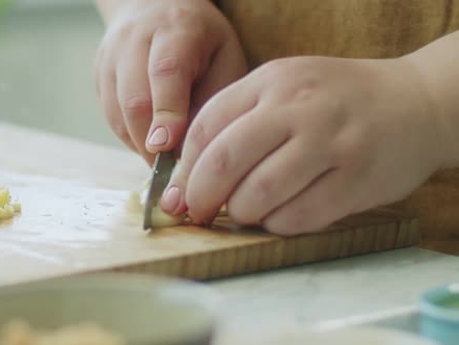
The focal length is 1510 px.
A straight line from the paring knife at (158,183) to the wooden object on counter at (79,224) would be 2.2 inches long.
